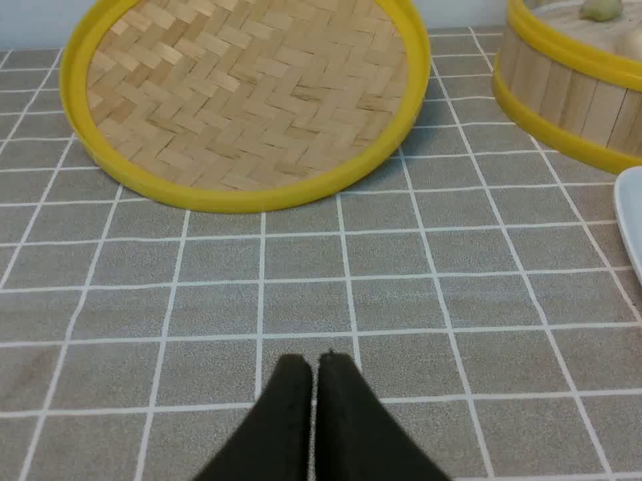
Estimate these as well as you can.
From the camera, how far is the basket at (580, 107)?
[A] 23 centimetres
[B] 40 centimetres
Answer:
B
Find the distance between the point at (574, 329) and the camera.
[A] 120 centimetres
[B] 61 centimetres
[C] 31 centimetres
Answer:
C
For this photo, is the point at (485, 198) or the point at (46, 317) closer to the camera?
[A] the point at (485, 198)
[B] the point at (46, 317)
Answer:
B
